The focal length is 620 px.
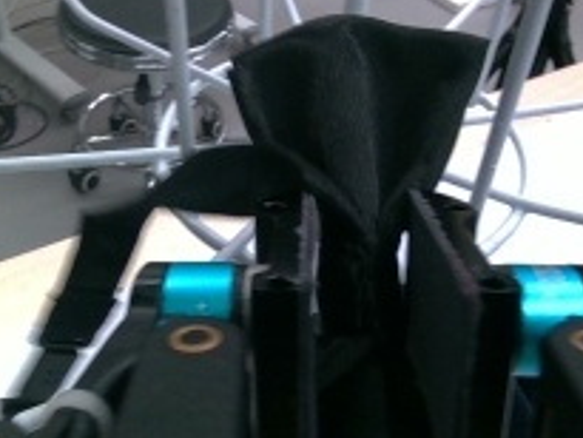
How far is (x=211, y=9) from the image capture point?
3.674ft

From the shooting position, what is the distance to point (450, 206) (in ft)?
0.307

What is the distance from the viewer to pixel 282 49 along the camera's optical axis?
0.087 meters

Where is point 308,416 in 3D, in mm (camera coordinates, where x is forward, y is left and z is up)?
(77, -2, -25)

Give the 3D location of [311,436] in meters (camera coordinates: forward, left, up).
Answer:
(0.078, -0.003, -0.027)

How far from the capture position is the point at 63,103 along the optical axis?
1476mm

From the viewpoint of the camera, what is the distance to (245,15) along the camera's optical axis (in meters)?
2.019

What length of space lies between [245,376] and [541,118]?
0.548 m

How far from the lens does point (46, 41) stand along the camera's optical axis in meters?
1.785

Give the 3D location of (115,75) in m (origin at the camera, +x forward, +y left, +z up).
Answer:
(1.632, 0.466, 0.381)

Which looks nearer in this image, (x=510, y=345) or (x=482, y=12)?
(x=510, y=345)

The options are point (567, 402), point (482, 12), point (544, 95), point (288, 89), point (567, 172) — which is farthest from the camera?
point (482, 12)

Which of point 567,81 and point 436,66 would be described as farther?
point 567,81

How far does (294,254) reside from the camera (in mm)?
81

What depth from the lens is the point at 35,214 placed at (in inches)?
51.94

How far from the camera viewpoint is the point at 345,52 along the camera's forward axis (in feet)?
0.286

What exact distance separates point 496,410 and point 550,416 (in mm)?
11

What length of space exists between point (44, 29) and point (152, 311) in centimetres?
196.8

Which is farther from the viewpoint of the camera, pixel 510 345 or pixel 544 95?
pixel 544 95

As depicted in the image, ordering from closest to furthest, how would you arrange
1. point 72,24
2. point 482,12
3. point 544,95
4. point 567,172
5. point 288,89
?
point 288,89, point 567,172, point 544,95, point 72,24, point 482,12

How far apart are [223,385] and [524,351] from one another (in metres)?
0.038

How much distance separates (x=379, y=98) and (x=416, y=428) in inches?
1.85
